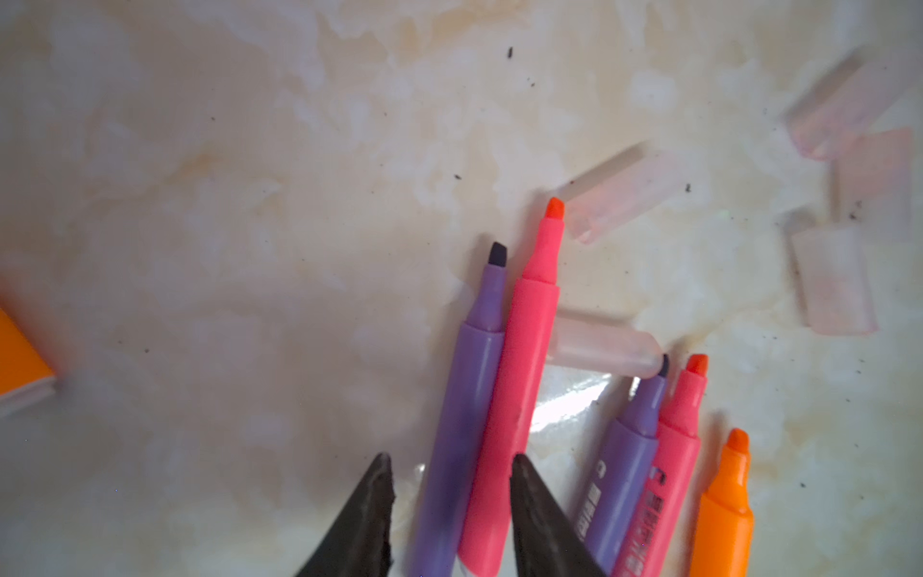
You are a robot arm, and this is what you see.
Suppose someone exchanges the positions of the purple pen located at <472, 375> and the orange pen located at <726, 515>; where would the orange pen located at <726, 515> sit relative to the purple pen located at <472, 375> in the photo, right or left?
left
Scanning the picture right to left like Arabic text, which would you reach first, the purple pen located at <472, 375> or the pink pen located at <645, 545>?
the pink pen
